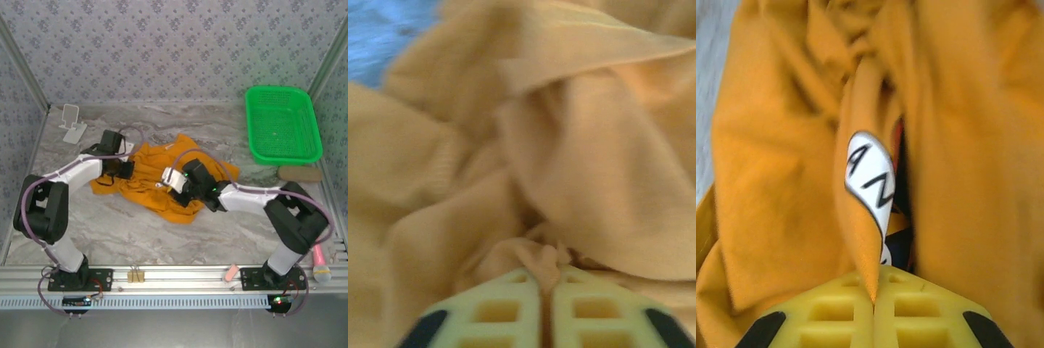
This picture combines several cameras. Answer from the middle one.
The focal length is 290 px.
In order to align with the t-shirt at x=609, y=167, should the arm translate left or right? Right.
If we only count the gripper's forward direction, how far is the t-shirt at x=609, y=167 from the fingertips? 2.4 cm.
